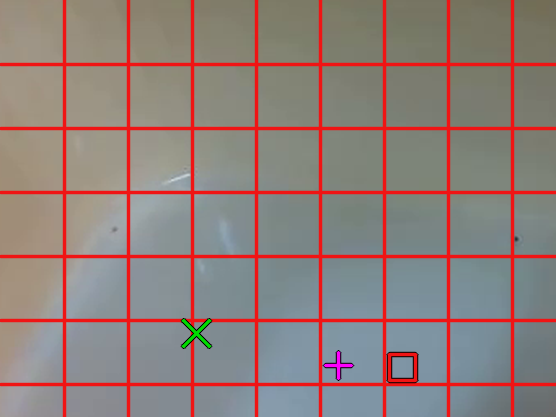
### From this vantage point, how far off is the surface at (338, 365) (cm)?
31.5 cm

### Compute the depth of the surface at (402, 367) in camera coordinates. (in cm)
31.0 cm

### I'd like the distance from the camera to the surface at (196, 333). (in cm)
34.0 cm

